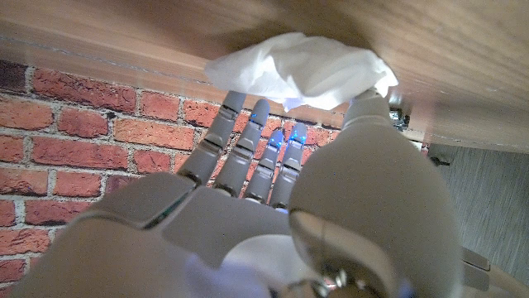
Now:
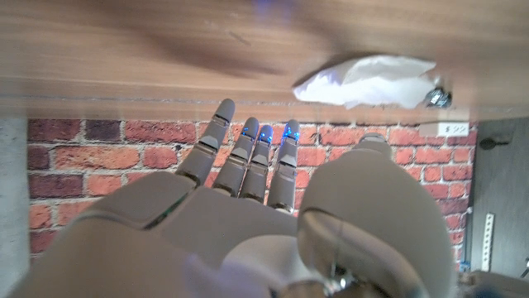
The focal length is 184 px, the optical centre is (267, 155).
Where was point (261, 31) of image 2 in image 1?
out of view
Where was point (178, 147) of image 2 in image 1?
[110, 115]
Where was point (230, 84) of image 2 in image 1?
[134, 48]
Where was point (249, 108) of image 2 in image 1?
[191, 85]
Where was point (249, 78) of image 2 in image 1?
[154, 44]
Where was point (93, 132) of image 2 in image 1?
out of view
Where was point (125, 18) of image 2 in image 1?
out of view
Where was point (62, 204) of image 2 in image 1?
out of view
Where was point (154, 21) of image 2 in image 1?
out of view
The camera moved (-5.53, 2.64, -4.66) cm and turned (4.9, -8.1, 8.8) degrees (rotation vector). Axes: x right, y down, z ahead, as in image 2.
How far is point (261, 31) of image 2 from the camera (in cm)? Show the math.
Same point in image 1: out of view, so can't triangulate
Estimated depth ≈ 12.0 cm
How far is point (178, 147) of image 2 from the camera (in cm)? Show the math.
Same point in image 1: (110, 115)
Lens distortion: small
Corrected for the turn = (110, 115) rotated by (-4.9, 8.1, -8.8) degrees = (149, 154)
Disparity in x = 149 - 178 = -29 px
Pixels from centre = 149 - 267 = -118 px
Depth = (focal length * move right - pixels from centre * move ahead) / disparity = (184 * (-5.53) - (-118) * (-4.66)) / (-29) = (-1017.52 - 549.88) / (-29) = -1567.4 / (-29) = 54.0 cm
